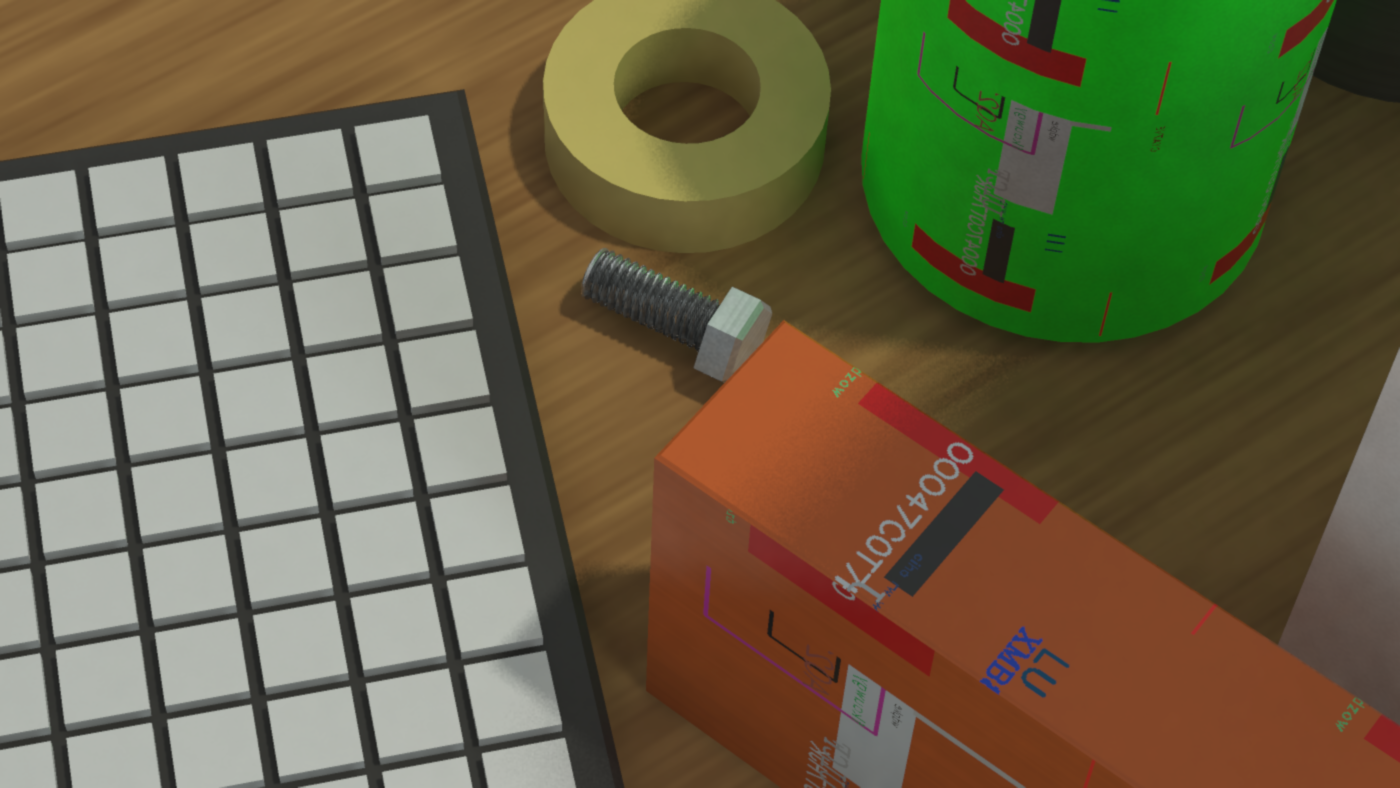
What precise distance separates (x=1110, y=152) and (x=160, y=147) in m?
0.21

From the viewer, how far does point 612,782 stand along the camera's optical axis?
0.57m

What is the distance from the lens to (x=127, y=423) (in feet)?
2.00

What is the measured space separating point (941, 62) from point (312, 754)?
0.589 feet

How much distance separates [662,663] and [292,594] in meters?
0.07

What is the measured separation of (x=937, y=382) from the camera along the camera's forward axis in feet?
2.10

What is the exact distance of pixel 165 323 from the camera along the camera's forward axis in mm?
621

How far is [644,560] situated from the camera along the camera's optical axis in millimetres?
614

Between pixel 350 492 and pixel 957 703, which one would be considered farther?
pixel 350 492

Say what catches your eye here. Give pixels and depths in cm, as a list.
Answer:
- bolt (680, 312): 63.2 cm

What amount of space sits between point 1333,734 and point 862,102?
0.753ft

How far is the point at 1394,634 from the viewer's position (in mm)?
543

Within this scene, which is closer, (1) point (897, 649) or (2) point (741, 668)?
(1) point (897, 649)

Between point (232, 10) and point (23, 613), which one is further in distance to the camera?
point (232, 10)

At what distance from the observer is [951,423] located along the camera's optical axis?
634mm

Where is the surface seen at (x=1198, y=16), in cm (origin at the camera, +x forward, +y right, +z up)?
(55.0, 9.1, 6.9)

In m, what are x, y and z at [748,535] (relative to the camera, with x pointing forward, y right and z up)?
(0.520, 0.008, -0.024)

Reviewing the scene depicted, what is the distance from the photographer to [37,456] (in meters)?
0.60
